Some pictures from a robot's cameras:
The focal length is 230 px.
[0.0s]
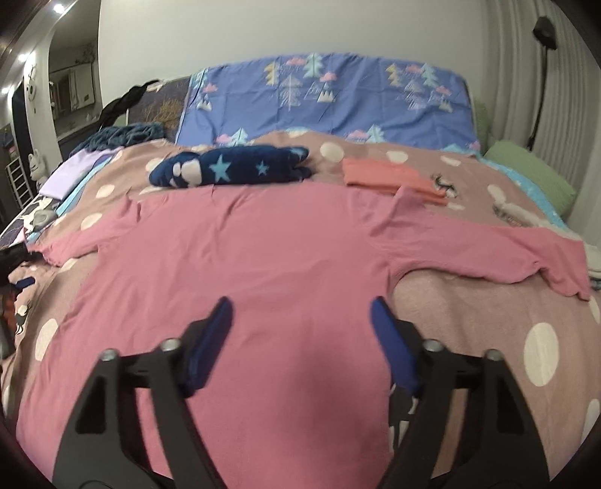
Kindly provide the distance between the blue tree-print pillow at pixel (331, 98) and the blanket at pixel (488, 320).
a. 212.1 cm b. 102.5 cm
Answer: b. 102.5 cm
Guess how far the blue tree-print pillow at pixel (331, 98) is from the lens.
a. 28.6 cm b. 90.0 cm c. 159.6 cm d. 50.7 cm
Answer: b. 90.0 cm
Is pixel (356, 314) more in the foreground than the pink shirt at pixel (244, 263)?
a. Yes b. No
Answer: a. Yes
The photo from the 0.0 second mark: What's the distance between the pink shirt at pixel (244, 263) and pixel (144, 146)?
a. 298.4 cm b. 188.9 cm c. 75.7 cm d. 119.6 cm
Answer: c. 75.7 cm
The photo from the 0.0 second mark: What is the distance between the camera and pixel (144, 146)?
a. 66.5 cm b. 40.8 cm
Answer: a. 66.5 cm
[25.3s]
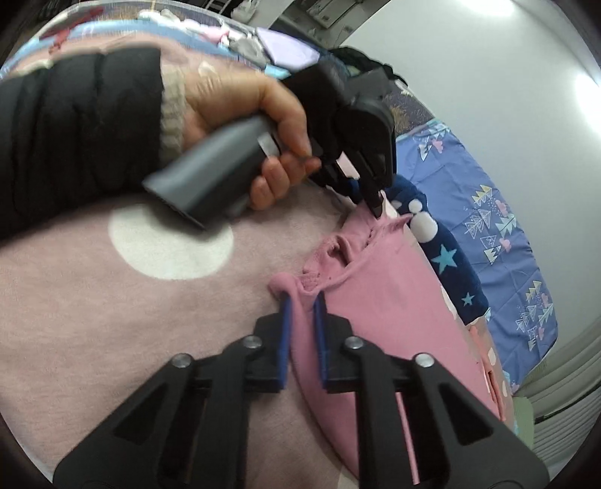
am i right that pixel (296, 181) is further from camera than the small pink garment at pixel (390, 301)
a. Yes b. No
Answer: b. No
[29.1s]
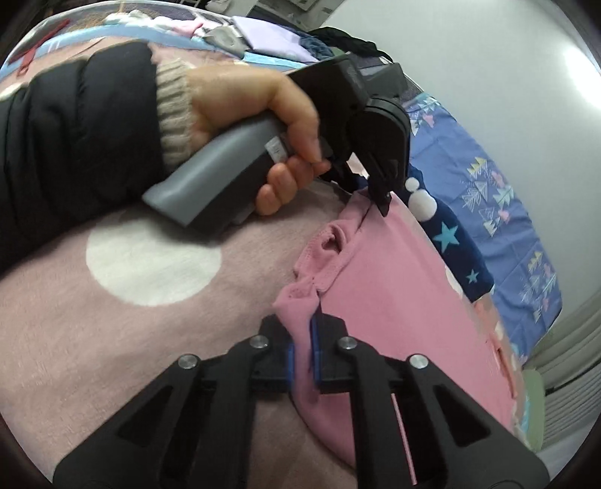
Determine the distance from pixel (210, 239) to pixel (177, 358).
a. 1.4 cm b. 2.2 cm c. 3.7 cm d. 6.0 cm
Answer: d. 6.0 cm
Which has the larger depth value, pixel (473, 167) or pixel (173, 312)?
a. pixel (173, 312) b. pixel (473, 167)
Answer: b. pixel (473, 167)
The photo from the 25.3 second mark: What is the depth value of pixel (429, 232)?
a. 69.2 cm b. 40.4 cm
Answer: b. 40.4 cm
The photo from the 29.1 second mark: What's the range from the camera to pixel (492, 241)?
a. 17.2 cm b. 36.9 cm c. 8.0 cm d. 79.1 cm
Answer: d. 79.1 cm
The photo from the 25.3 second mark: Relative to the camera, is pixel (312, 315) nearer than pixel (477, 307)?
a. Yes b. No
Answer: a. Yes
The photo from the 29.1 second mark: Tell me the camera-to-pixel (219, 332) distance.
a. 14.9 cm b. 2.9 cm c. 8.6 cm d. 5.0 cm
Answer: c. 8.6 cm
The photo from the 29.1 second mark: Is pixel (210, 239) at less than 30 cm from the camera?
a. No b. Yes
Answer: b. Yes
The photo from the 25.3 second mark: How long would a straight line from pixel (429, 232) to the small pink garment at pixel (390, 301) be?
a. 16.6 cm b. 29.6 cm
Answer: b. 29.6 cm
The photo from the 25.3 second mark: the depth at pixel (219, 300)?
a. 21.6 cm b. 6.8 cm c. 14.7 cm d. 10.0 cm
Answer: d. 10.0 cm
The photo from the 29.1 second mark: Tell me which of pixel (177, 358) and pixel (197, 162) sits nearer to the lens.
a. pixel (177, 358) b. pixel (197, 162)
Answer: a. pixel (177, 358)
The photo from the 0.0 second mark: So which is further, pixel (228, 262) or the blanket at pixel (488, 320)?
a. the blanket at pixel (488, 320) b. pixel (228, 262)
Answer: b. pixel (228, 262)
